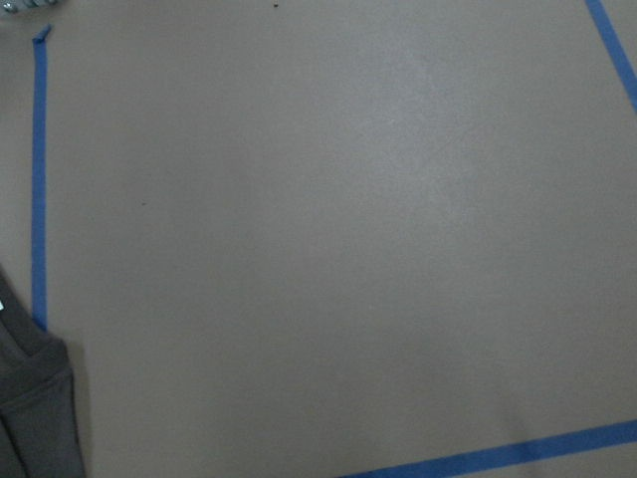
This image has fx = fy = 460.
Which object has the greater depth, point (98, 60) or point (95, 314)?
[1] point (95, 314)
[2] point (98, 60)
2

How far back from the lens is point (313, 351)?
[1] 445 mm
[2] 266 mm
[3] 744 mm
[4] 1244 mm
2

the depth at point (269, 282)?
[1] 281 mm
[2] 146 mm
1

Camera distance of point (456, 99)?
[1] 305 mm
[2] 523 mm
1

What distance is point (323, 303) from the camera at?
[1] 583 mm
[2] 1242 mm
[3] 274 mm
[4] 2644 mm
3

